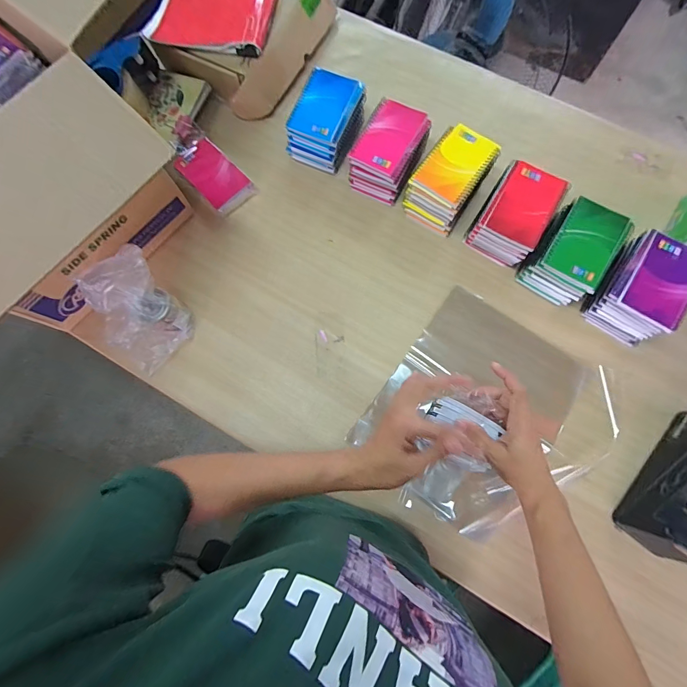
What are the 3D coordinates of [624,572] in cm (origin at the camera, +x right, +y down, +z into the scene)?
(42.7, 34.7, 55.4)

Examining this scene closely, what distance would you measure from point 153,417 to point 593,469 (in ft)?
5.296

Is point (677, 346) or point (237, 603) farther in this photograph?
point (677, 346)

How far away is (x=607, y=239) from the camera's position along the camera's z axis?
0.560m

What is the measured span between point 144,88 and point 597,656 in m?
1.108

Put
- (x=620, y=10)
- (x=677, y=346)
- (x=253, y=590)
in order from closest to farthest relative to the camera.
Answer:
1. (x=253, y=590)
2. (x=677, y=346)
3. (x=620, y=10)

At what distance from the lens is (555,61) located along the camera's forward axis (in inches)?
80.29

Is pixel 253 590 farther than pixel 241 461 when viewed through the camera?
No

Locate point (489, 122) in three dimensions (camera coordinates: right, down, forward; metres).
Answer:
(0.283, -0.429, 0.707)

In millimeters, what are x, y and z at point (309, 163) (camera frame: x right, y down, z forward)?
(-68, -352, 714)

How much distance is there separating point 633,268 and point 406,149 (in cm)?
41.2

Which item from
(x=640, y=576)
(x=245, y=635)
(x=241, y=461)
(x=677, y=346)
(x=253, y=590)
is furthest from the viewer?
(x=677, y=346)

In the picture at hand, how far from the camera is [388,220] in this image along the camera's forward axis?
0.686 meters

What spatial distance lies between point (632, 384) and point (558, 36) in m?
2.083

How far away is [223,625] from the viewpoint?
7.53 inches

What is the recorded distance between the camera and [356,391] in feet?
2.000

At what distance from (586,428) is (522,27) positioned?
2.190 m

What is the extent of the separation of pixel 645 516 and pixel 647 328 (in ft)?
0.899

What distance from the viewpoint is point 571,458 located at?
586 millimetres

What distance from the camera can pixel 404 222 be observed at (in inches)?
26.89

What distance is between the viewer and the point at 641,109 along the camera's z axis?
199.6cm

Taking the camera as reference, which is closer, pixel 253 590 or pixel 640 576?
pixel 253 590

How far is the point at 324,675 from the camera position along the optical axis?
19.1cm
